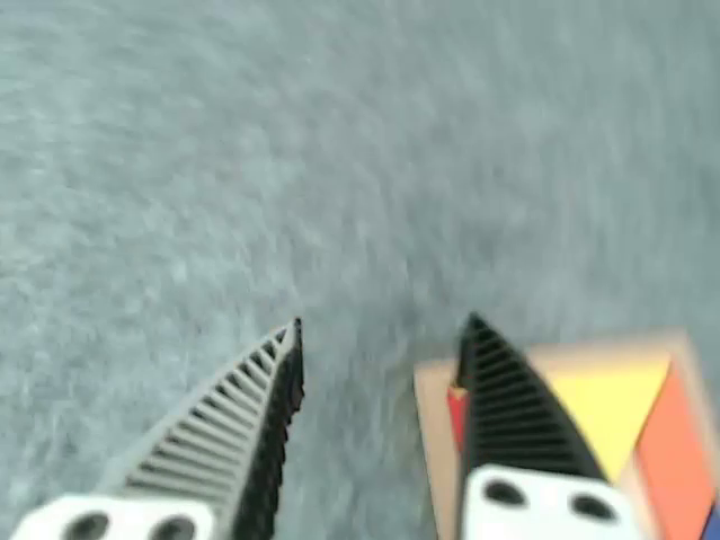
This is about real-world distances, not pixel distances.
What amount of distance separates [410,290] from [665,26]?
234 mm

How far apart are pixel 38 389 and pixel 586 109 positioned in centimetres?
28.3

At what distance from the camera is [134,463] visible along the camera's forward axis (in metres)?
0.08

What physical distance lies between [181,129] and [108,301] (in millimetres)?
87

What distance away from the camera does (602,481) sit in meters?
0.08

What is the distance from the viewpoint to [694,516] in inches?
7.61

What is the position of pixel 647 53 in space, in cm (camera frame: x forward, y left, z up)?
(29.1, -16.4, 12.3)

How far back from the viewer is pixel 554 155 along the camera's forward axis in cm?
25.8

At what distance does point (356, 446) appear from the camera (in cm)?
19.5

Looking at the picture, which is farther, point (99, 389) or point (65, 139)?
point (65, 139)

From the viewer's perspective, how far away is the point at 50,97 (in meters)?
0.23

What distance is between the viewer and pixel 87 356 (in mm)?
194

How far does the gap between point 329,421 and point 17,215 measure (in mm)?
154

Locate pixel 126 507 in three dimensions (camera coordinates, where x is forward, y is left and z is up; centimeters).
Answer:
(7.1, 3.3, -3.3)

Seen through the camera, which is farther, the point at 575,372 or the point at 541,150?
the point at 541,150

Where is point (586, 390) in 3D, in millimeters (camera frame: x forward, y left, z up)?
(206, -91, -48)

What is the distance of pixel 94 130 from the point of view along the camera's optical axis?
23.1 centimetres

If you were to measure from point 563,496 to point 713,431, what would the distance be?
179 mm

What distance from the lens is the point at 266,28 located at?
26.4cm

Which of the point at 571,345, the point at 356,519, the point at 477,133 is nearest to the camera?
the point at 356,519

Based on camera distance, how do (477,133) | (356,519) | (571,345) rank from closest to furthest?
(356,519), (571,345), (477,133)

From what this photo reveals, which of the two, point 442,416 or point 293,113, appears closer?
point 442,416

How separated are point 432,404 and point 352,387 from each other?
0.03 m
